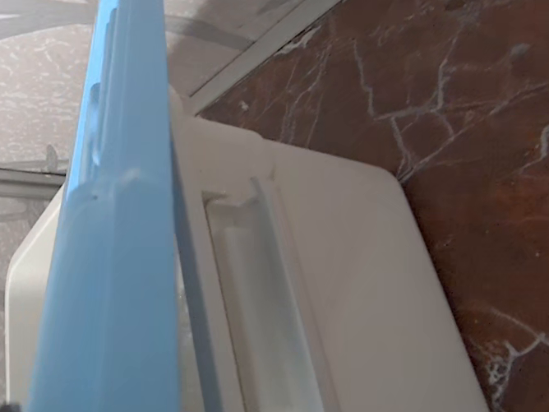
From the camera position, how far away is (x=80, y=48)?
49.0 cm

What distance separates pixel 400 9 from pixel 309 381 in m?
0.25

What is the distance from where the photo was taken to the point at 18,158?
2.303ft

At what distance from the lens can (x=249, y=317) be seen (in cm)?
24.0

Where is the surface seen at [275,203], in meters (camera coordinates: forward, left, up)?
(0.242, 0.001, 0.001)

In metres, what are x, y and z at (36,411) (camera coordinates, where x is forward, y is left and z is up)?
(0.075, 0.032, -0.027)

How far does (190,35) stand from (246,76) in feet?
0.22

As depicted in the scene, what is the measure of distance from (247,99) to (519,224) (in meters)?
0.23

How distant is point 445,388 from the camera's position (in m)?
0.33

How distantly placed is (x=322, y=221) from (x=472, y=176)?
3.60 inches

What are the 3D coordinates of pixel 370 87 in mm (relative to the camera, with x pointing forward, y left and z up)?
(403, -58, 74)

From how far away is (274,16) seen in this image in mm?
497

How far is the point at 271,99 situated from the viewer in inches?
18.83

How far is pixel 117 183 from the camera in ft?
0.34

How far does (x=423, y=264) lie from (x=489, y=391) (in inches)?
2.37

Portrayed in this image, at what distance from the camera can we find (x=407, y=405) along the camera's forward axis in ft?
0.99

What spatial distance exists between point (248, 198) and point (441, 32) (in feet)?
0.59

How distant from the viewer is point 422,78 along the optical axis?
37.4 cm
